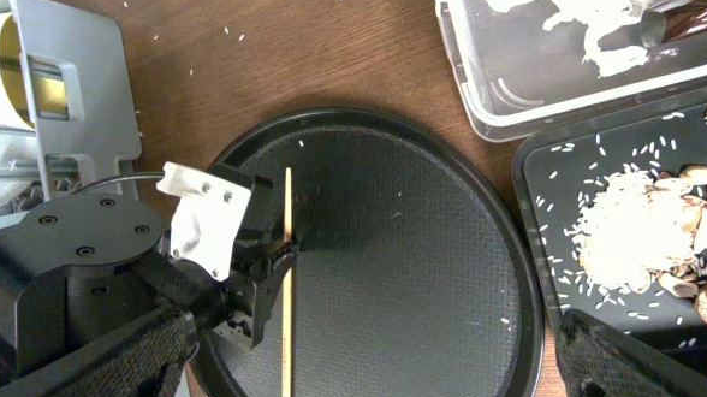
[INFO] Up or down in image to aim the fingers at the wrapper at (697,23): Up
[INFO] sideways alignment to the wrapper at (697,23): Right 8.1 in
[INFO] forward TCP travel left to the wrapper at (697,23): 7.6 in
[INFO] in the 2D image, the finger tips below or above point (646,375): Above
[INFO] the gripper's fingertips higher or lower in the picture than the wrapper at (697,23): Lower
